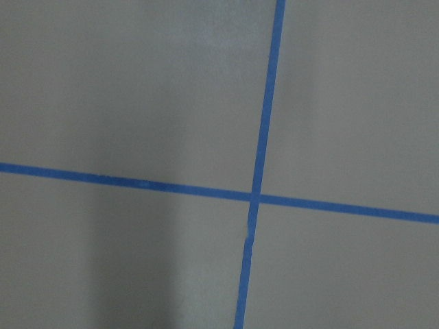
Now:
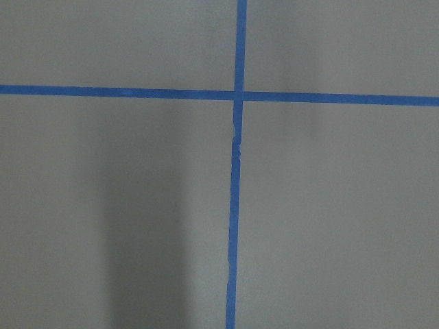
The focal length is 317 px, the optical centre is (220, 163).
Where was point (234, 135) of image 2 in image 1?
[248, 236]
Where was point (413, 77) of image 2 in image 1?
[423, 195]
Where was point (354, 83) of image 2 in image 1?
[367, 196]
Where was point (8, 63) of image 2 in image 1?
[24, 143]
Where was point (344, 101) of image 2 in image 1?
[356, 212]
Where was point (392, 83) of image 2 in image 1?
[402, 199]
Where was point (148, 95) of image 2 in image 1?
[165, 189]
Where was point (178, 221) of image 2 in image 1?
[182, 318]
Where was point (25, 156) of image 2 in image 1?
[31, 240]
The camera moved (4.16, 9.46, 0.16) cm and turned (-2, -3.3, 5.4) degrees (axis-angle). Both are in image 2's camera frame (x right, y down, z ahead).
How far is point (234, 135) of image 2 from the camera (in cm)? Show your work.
Same point in image 1: (248, 236)
Lens distortion: small
Corrected for the turn = (248, 236) rotated by (2, 3.3, -5.4) degrees = (272, 221)
Shift in y = 221 - 135 = 86 px
Pixels from centre = 221 - 163 = 58 px
Depth = (focal length * move down - pixels from centre * move ahead) / shift = (317 * 9.46 - 58 * 0.16) / 86 = (2998.82 - 9.28) / 86 = 2989.54 / 86 = 34.8 cm
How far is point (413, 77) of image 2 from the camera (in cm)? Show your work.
Same point in image 1: (423, 195)
Lens distortion: small
Corrected for the turn = (423, 195) rotated by (2, 3.3, -5.4) degrees = (451, 164)
Shift in y = 164 - 77 = 87 px
Pixels from centre = 164 - 163 = 1 px
Depth = (focal length * move down - pixels from centre * move ahead) / shift = (317 * 9.46 - 1 * 0.16) / 87 = (2998.82 - 0.16) / 87 = 2998.66 / 87 = 34.5 cm
